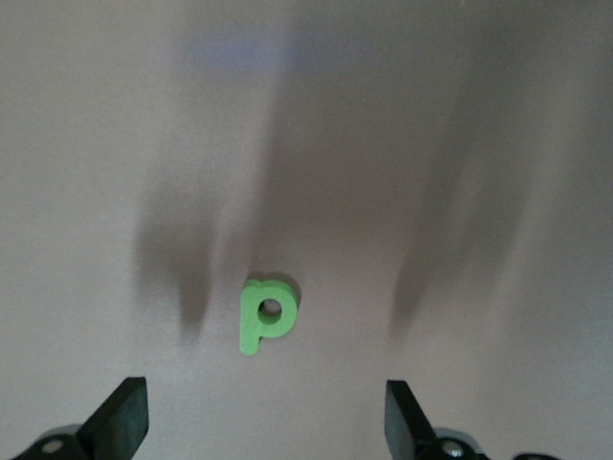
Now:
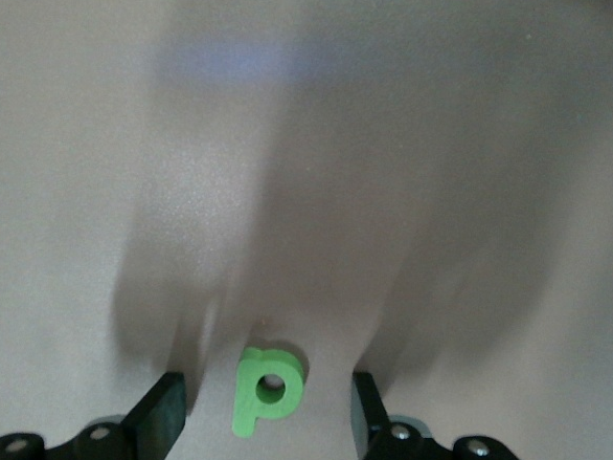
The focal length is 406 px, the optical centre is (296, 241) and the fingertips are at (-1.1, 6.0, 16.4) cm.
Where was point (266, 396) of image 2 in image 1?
[267, 319]
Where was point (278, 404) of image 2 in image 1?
[277, 325]
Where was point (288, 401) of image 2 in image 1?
[285, 321]
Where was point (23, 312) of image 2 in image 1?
[55, 260]
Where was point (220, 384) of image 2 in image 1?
[227, 312]
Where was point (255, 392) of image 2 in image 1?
[257, 315]
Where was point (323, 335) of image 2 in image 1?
[313, 267]
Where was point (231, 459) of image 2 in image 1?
[241, 377]
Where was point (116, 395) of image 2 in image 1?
[140, 328]
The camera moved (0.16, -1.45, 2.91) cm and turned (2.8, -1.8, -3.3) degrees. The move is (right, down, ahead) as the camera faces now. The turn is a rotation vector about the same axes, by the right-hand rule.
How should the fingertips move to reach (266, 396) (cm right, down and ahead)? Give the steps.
Match in image 1: (267, 319)
Lens distortion: small
Corrected for the turn = (267, 319) rotated by (-2.8, 1.8, 3.3) degrees = (275, 338)
Shift in y = 338 - 396 = -58 px
Pixels from centre = 338 - 241 = 97 px
Depth = (focal length × move down - pixels from centre × move ahead) / shift = (406 × (-1.45) - 97 × 2.91) / (-58) = (-588.7 - 282.27) / (-58) = -870.97 / (-58) = 15.0 cm
Right of the camera = (x - centre x) × depth / focal length = (266 - 296) × 15.0 / 406 = -1.1 cm
Down from the camera = (y - centre y) × depth / focal length = (396 - 241) × 15.0 / 406 = 5.7 cm
Offset = (right, down, depth) - fingertips = (-1.1, 5.7, 15.0) - (-1.1, 6.0, 16.4) = (0.0, -0.3, -1.4) cm
Is that point where the fingertips would close? yes
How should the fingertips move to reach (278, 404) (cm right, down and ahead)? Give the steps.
Match in image 1: (277, 325)
Lens distortion: small
Corrected for the turn = (277, 325) rotated by (-2.8, 1.8, 3.3) degrees = (284, 345)
Shift in y = 345 - 404 = -59 px
Pixels from centre = 345 - 241 = 104 px
Depth = (focal length × move down - pixels from centre × move ahead) / shift = (406 × (-1.45) - 104 × 2.91) / (-59) = (-588.7 - 302.64) / (-59) = -891.34 / (-59) = 15.1 cm
Right of the camera = (x - centre x) × depth / focal length = (278 - 296) × 15.1 / 406 = -0.7 cm
Down from the camera = (y - centre y) × depth / focal length = (404 - 241) × 15.1 / 406 = 6.1 cm
Offset = (right, down, depth) - fingertips = (-0.7, 6.1, 15.1) - (-1.1, 6.0, 16.4) = (0.4, 0.1, -1.3) cm
Is that point where the fingertips would close? yes
